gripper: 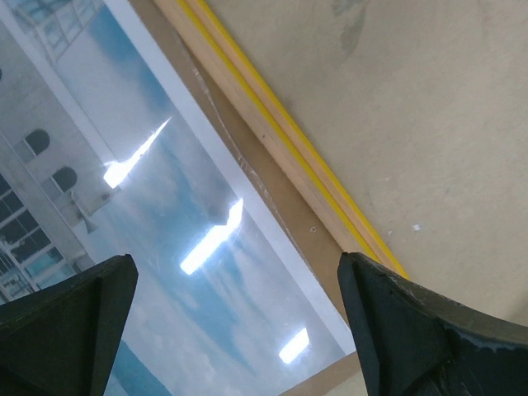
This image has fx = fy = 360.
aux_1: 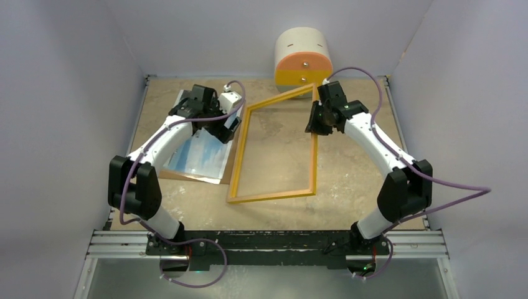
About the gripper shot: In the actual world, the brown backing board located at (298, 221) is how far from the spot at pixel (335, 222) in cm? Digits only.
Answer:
2.8
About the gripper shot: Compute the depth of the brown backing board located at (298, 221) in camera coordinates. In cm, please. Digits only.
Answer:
27.4
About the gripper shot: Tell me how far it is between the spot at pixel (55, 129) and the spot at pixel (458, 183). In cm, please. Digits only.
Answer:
31.0
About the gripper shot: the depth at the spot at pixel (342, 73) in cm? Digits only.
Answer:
26.0
